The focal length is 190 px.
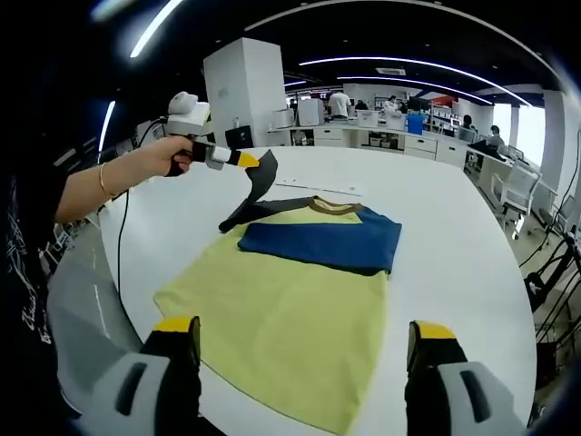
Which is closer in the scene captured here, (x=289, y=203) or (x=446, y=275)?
(x=446, y=275)

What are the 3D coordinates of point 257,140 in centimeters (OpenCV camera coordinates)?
(-65.7, -141.4, 263.2)

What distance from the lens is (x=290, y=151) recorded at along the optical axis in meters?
1.061

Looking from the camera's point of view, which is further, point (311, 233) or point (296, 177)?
point (296, 177)

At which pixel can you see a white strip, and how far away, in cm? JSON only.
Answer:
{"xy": [318, 186], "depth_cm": 57.5}

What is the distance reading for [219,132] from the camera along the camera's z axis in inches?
109.89

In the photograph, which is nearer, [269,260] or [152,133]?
[269,260]

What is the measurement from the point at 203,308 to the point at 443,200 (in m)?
0.650

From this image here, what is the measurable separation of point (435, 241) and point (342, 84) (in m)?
7.221

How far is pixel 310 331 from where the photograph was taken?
0.220 metres

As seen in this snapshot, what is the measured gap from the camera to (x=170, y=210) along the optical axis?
0.586 m

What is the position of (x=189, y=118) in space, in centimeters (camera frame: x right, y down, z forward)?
(-16.8, -17.3, 21.5)

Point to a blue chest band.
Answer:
(318,242)

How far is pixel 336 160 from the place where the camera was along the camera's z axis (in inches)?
31.66

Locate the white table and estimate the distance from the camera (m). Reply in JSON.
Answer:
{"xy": [453, 244], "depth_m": 0.305}

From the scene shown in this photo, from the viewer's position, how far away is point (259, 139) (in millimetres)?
2650

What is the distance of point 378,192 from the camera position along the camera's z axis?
51.5 cm

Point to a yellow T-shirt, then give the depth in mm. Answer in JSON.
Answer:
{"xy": [289, 310], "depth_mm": 249}

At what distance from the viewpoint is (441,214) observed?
15.54 inches

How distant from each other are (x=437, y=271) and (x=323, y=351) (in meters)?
0.231

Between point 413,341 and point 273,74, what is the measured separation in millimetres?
3675
